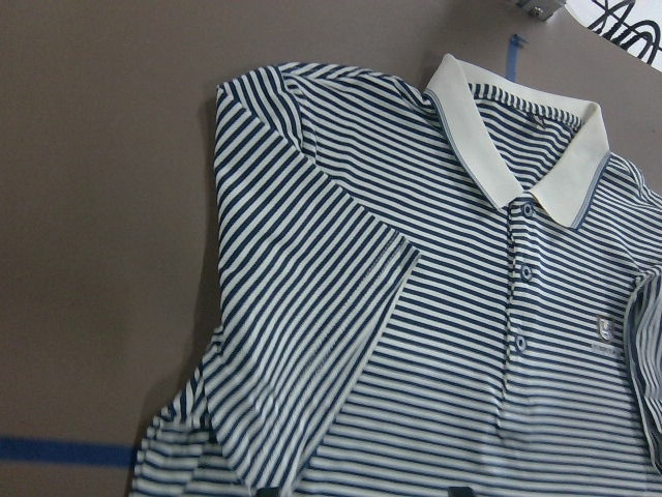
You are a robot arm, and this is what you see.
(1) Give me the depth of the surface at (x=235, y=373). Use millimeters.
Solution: 241 millimeters
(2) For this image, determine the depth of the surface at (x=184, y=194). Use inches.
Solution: 10 inches
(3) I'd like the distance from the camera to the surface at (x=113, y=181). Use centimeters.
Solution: 24 centimeters
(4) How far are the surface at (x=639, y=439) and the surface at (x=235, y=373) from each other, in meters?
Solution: 0.32 meters
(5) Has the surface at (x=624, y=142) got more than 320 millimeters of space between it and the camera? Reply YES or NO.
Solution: YES
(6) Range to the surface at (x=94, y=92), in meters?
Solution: 0.25 meters
